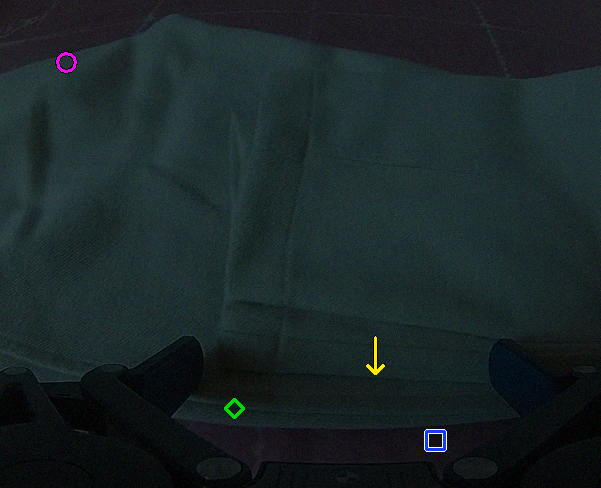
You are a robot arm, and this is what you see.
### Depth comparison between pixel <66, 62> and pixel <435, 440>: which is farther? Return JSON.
{"result": "pixel <66, 62>"}

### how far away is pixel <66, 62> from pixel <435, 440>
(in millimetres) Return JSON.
{"result_mm": 334}

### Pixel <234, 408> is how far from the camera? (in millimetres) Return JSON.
{"result_mm": 149}

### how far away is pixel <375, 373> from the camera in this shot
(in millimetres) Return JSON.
{"result_mm": 155}

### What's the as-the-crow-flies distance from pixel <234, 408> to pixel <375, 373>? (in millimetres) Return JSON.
{"result_mm": 53}

